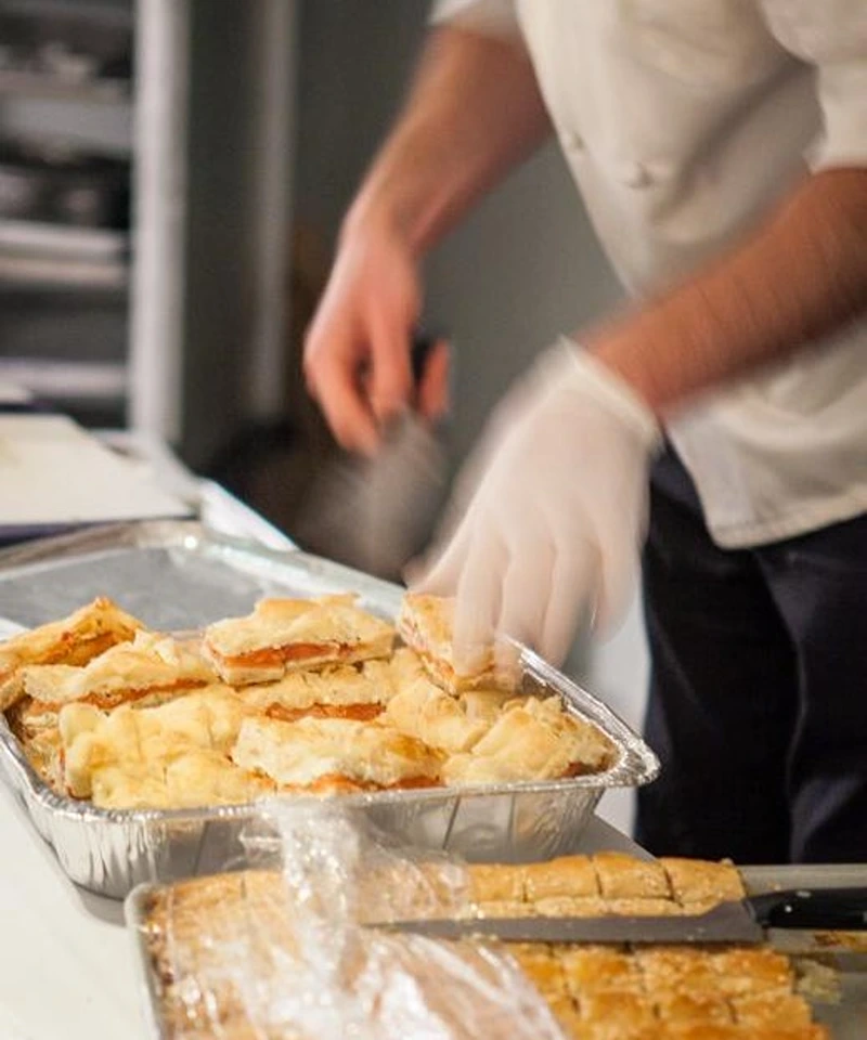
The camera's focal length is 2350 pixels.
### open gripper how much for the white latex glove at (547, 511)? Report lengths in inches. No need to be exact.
4 inches.

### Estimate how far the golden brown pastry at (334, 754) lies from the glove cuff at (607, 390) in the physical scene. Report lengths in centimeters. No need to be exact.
27 centimeters.

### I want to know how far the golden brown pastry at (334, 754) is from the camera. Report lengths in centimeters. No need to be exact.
124 centimeters.

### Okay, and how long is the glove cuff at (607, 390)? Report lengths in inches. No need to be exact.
3 inches.

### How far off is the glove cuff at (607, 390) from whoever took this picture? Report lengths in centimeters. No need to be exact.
134 centimeters.

